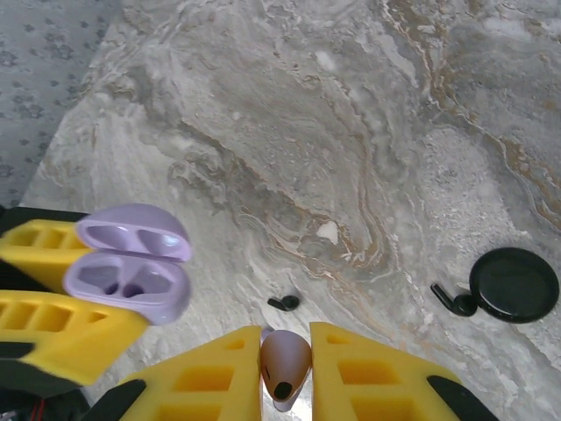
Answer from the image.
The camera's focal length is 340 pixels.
Of the point at column 52, row 115 and the point at column 526, row 60, the lower depth value goes to the point at column 526, row 60.
The point at column 233, row 17 sits 0.434 meters from the camera.
distance from the point at column 362, row 348 to the point at column 475, row 187 is roughly 0.231 meters
The distance between the lens and the point at column 475, row 187 is 0.259 meters.
The straight-line distance between the point at column 428, row 374 and the point at column 534, row 250 is 0.223 meters.
The front-to-back separation from the point at column 428, row 374 back to the point at column 534, row 250 is 0.169 meters.
